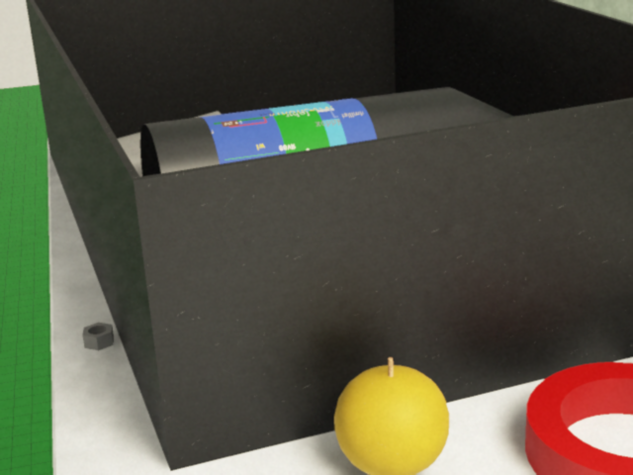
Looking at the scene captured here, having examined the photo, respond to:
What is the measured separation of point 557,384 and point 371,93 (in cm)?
65.5

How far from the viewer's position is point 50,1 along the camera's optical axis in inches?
40.39

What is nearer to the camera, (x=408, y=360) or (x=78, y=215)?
(x=408, y=360)

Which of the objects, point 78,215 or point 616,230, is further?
point 78,215

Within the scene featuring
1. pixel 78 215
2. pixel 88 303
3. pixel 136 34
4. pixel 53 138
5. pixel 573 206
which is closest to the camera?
pixel 573 206

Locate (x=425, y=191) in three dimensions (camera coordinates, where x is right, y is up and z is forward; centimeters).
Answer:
(5.9, 2.5, 55.4)

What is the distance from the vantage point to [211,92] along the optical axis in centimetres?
111.7

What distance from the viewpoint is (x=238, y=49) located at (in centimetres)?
111.0

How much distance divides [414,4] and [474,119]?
384 millimetres

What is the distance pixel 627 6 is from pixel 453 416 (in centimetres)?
414.8

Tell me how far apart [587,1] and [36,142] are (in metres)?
2.498

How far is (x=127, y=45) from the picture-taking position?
1.067 metres

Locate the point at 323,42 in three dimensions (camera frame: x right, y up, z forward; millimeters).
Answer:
(8, 217, 1139)

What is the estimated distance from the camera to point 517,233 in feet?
1.917

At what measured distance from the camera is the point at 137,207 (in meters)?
0.501

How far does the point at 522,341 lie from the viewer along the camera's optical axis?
0.615 m

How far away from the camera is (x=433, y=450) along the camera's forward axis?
52.7 centimetres
